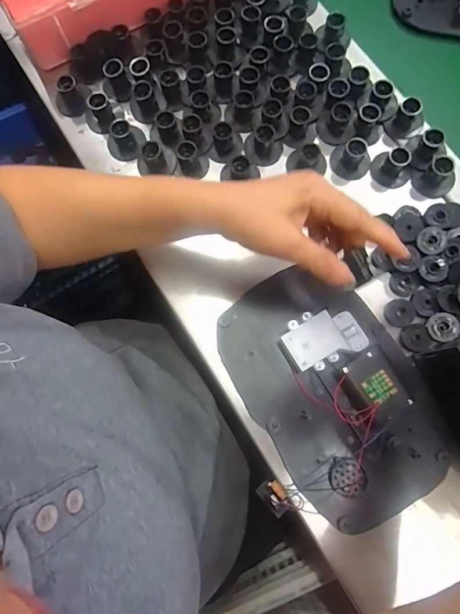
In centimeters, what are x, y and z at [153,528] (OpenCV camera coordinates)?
(-5.2, 15.1, 25.8)

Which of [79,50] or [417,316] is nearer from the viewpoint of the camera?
[417,316]

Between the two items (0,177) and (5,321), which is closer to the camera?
(5,321)

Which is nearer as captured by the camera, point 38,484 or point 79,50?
point 38,484

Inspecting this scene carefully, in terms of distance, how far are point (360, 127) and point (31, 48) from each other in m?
0.36

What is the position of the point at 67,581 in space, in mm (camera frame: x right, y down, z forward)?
(-89, 150, 207)

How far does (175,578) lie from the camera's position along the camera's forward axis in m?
0.24

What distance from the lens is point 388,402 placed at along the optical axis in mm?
330

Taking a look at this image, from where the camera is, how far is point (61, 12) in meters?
0.38

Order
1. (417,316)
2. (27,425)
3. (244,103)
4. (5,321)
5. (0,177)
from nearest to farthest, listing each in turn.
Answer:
(27,425) → (5,321) → (0,177) → (417,316) → (244,103)

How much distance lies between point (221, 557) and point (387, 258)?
1.180ft

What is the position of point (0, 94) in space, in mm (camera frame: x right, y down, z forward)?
(-390, -360, 641)

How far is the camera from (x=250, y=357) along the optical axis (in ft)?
1.18

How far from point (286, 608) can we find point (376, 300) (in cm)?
44.9

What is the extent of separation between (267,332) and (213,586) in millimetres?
297

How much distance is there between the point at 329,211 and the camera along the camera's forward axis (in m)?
0.27

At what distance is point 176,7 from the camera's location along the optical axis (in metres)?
0.42

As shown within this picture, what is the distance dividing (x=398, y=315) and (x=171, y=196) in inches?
9.51

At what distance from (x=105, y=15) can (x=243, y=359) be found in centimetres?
39.7

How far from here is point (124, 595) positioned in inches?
8.74

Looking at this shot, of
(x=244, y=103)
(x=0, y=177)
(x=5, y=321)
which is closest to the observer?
(x=5, y=321)

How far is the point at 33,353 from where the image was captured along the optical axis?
24.2cm

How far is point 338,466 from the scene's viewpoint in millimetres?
333
